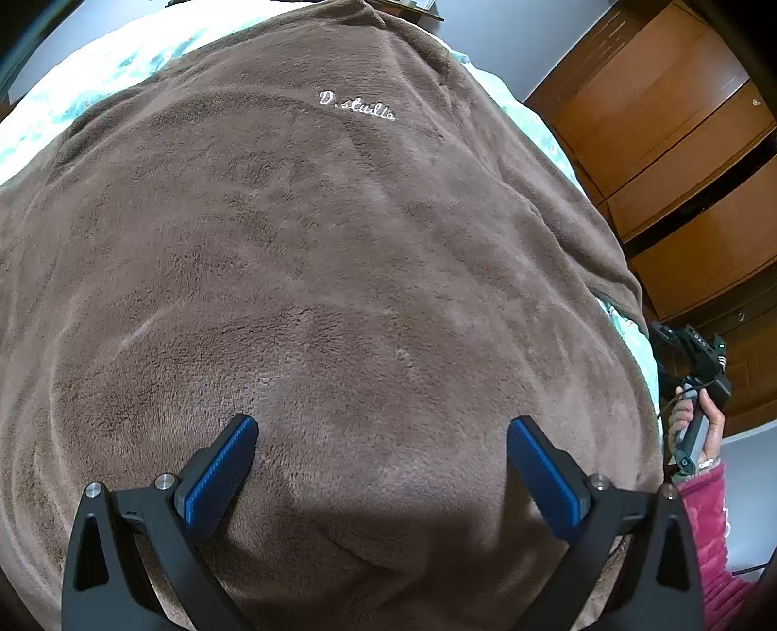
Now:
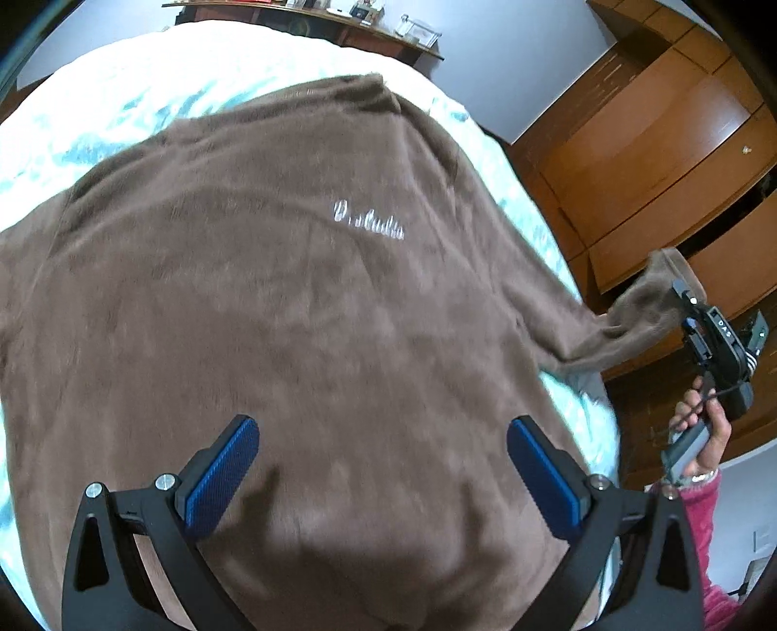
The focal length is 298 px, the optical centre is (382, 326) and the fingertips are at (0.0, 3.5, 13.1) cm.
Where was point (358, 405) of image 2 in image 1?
[340, 263]
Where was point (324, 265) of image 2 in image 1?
[308, 142]
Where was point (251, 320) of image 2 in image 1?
[228, 192]
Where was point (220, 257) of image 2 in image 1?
[202, 146]
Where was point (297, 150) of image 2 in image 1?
[281, 56]
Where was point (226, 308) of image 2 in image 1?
[204, 186]
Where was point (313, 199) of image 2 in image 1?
[298, 91]
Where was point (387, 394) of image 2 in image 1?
[376, 253]
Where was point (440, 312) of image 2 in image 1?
[439, 184]
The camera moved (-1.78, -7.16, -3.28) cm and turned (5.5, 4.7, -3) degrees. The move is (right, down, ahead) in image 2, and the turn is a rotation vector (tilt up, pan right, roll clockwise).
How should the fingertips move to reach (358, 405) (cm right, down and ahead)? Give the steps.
Same point in image 1: (340, 263)
Lens distortion: small
With the camera's turn undone = (340, 263) rotated by (-5.5, -4.7, 3) degrees = (318, 289)
Parallax in y = 289 - 405 = -116 px
Pixels from centre = 289 - 326 = -37 px
Depth = (focal length × move down - pixels from centre × move ahead) / parallax = (298 × (-7.16) - (-37) × (-3.28)) / (-116) = (-2133.68 - 121.36) / (-116) = -2255.04 / (-116) = 19.4 cm
Right of the camera ≈ -1.6 cm
Down from the camera ≈ 5.3 cm
Offset = (right, down, depth) - fingertips = (-1.6, 5.3, 19.4) - (0.0, 3.5, 13.1) = (-1.6, 1.8, 6.3) cm
Would the fingertips close on that exact spot? no
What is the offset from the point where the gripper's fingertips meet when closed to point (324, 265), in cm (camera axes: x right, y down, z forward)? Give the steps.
Same point in image 1: (308, 142)
Lens distortion: too large to triangulate
Estimated depth ≈ 22.0 cm
Right of the camera ≈ -4.4 cm
Down from the camera ≈ -4.6 cm
Offset = (right, down, depth) - fingertips = (-4.4, -4.6, 22.0) - (0.0, 3.5, 13.1) = (-4.4, -8.1, 8.9) cm
Would the fingertips close on that exact spot? no
